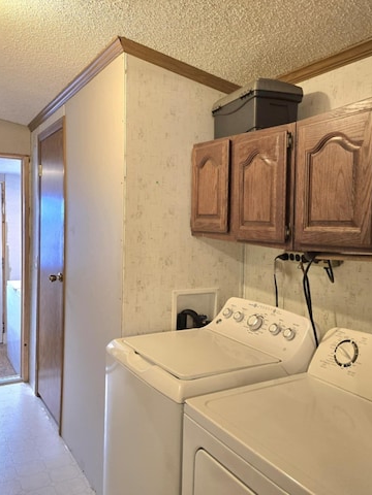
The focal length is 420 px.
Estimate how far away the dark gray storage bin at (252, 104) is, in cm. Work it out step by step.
Edges: (211, 113), (303, 93)
Physical size: about 39.6 cm
Size in pixels = sqrt((303 - 211)^2 + (113 - 93)^2) = 94 px
Depth = focal length * physical size / size in pixels = 420 * 39.6 / 94 = 176.9 cm
